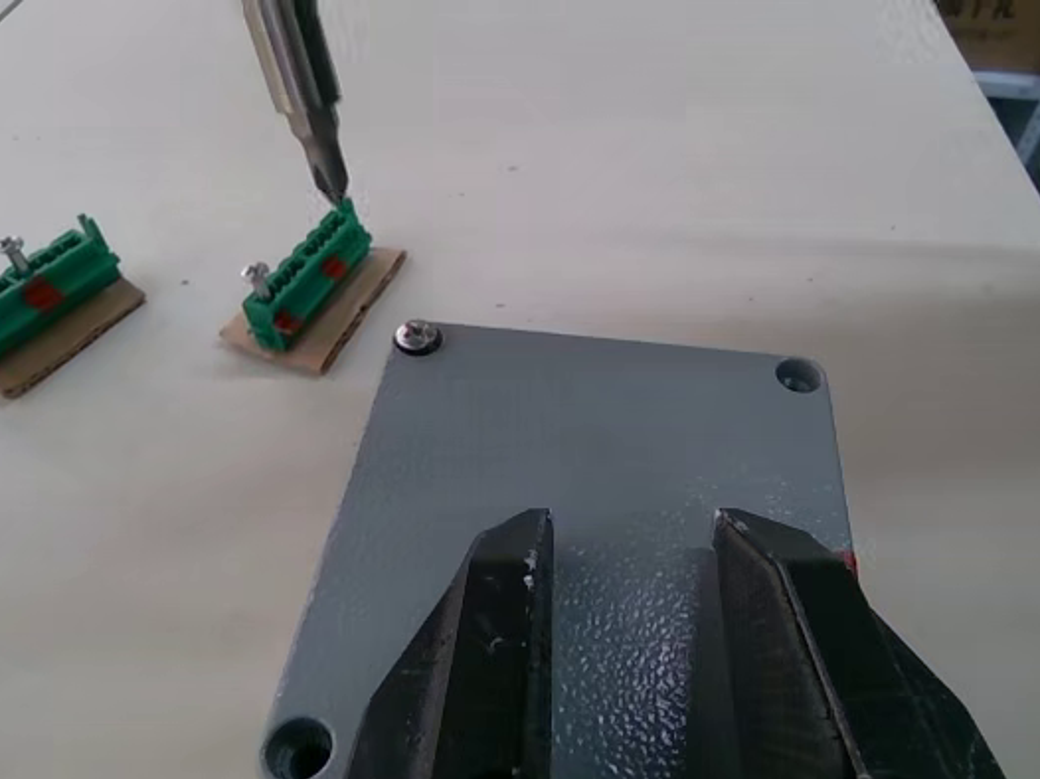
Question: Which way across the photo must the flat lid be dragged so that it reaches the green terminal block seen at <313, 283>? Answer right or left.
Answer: left

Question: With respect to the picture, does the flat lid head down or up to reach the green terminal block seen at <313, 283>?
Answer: up

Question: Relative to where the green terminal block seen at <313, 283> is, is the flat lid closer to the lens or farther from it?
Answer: closer

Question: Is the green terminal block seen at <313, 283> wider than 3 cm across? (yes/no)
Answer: No

